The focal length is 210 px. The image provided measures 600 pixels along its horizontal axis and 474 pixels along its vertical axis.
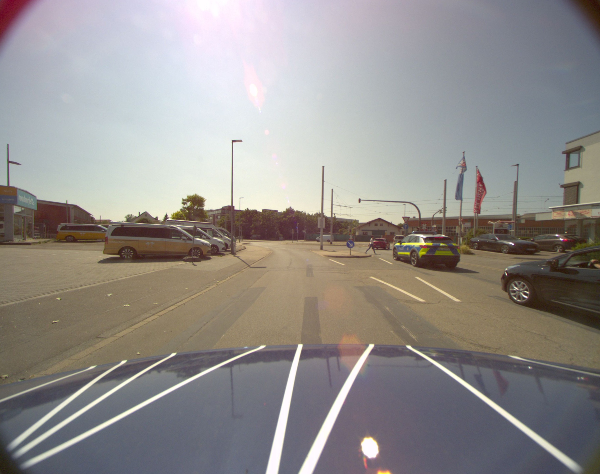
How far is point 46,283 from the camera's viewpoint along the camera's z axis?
6.49m

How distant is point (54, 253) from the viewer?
13170 millimetres

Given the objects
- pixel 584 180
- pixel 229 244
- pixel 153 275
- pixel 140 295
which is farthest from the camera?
pixel 584 180

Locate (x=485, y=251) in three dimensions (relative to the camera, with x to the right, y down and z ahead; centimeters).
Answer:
(1625, 105, 1858)

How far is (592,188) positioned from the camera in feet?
64.1

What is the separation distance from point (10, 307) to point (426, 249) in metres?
12.9

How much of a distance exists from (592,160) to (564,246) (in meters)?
10.8

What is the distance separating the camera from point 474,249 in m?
19.6

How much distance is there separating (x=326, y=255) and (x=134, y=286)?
1328 cm

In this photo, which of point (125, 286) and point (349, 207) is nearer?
point (125, 286)

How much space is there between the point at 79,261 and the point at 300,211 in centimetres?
7029

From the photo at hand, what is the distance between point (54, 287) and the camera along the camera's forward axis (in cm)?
603

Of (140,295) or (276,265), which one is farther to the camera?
(276,265)

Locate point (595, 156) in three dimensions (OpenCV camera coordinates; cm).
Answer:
(2699, -754, 1930)

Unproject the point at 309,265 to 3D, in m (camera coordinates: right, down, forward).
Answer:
(0.46, 1.46, 11.64)

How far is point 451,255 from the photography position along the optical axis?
918cm

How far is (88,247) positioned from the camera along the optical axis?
1732 centimetres

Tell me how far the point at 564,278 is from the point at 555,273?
144 millimetres

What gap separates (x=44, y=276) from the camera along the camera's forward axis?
734 centimetres

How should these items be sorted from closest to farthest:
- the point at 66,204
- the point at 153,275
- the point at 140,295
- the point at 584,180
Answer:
1. the point at 140,295
2. the point at 153,275
3. the point at 584,180
4. the point at 66,204

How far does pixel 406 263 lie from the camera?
12.4 m

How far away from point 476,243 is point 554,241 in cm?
486

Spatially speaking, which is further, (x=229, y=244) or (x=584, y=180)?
(x=584, y=180)
